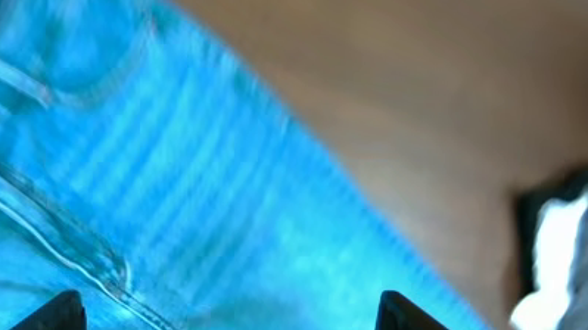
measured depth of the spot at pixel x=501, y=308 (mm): 589
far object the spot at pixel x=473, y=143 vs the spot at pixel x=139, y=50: spot at pixel x=473, y=143
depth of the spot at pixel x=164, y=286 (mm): 383
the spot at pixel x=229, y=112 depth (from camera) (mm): 416
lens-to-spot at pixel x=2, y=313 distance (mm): 321
